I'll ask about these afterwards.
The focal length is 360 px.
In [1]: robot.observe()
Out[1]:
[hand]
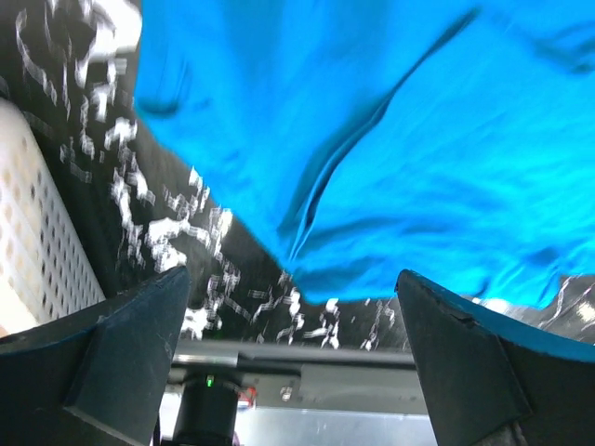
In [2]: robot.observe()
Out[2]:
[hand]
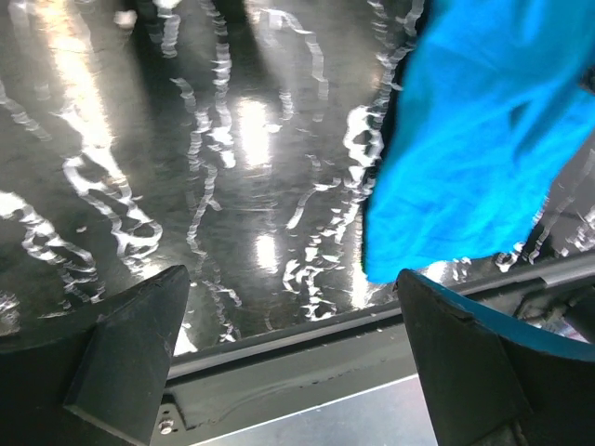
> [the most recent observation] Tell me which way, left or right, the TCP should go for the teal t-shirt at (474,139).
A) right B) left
A)
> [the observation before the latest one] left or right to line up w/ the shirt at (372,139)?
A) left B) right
B)
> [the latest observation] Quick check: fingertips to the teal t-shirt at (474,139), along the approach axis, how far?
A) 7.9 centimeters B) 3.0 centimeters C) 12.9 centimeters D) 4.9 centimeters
C)
